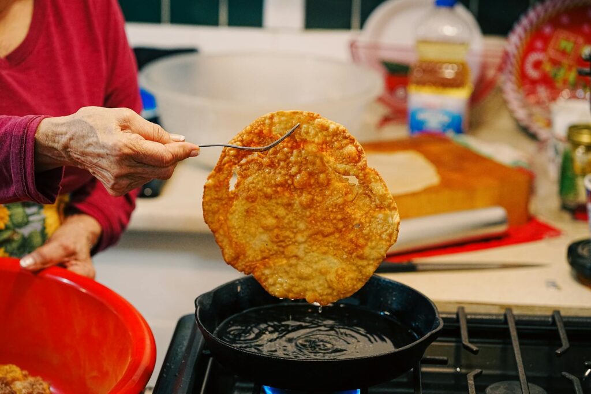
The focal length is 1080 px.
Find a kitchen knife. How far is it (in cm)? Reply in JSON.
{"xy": [447, 266], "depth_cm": 149.5}
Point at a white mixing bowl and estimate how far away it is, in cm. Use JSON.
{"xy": [253, 92], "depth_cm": 203.1}
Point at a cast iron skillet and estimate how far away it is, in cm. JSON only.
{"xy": [319, 369], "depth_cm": 105.9}
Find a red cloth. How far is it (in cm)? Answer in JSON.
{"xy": [504, 241], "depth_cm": 163.2}
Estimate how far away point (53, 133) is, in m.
1.065
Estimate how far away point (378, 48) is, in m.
2.181
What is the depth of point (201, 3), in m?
2.173
